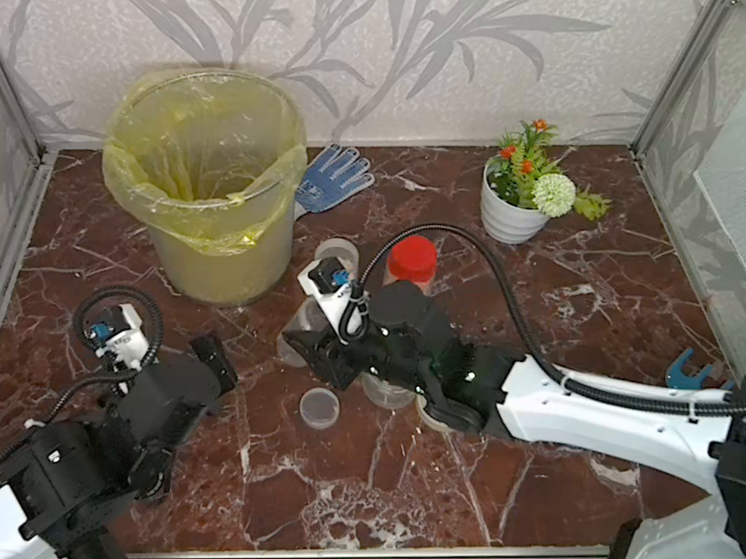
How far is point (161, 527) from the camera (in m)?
0.809
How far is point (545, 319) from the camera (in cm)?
100.0
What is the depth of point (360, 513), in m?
0.820
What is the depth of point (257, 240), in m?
0.857
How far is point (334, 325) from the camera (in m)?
0.693
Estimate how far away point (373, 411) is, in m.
0.905
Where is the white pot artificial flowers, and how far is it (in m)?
(521, 188), 0.986 m
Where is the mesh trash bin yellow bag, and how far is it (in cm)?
(214, 162), 101.9 cm
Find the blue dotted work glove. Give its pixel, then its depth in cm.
(337, 173), 118.5 cm
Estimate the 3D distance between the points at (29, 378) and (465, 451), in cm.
63.3
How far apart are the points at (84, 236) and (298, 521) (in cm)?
58.5
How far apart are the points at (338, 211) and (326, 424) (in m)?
0.386
